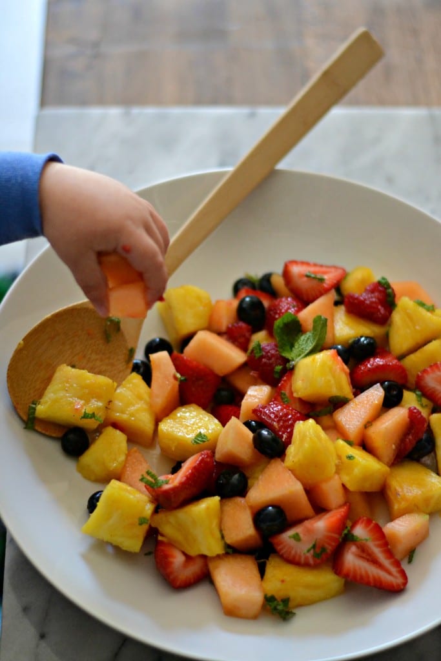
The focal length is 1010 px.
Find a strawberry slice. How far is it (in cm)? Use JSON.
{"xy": [369, 558], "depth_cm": 46.8}
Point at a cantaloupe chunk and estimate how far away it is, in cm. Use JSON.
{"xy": [279, 492], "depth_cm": 47.9}
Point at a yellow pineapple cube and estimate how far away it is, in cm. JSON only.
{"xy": [300, 582], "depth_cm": 46.5}
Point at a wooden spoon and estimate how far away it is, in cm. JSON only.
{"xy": [103, 335], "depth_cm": 53.4}
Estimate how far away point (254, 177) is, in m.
0.584
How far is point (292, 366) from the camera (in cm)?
52.9
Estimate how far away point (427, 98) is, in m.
0.731
